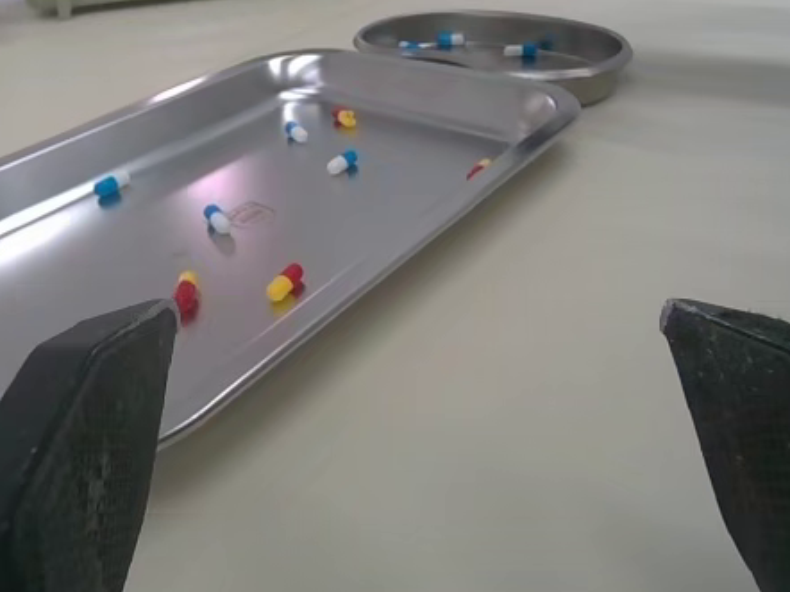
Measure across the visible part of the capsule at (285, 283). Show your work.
True size ≈ 1.7 cm
Edges: (269, 300), (301, 268)
Size in the image = sqrt((301 - 269)^2 + (300 - 268)^2) = 45 px
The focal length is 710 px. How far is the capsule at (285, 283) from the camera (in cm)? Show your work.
Depth = focal length * true size / size in the image = 710 * 1.7 / 45 = 26.8 cm
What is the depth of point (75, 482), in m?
0.066
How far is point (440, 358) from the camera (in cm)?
22.2
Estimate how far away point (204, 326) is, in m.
0.242
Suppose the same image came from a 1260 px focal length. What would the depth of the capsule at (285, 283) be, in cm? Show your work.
Depth = focal length * true size / size in the image = 1260 * 1.7 / 45 = 47.6 cm
